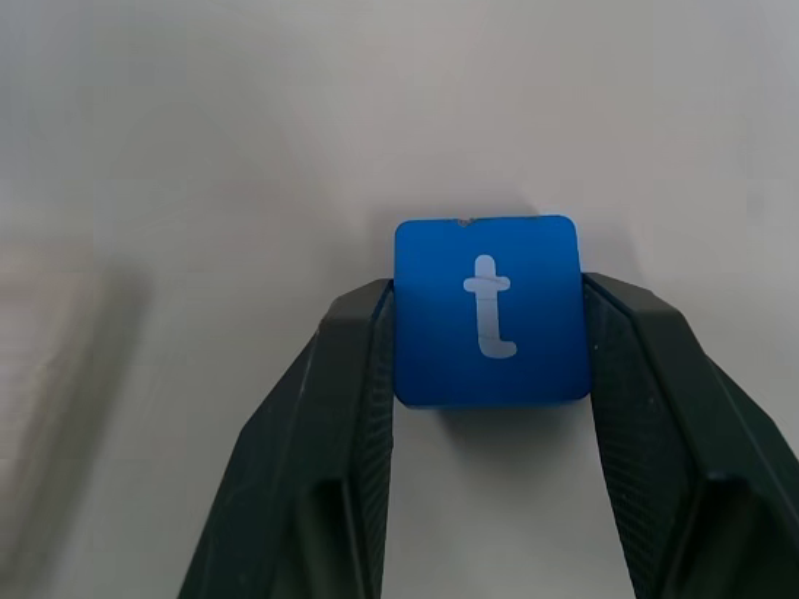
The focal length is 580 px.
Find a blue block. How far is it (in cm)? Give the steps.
Position in the image: (490, 328)
Endpoints: (487, 219), (493, 406)
Size in pixels = sqrt((493 - 487)**2 + (406 - 219)**2) = 187 px
Real size ~ 3.1 cm
Depth = focal length * real size / size in pixels = 580 * 3.1 / 187 = 9.6 cm
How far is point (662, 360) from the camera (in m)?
0.068
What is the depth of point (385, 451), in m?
0.077
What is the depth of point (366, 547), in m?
0.065
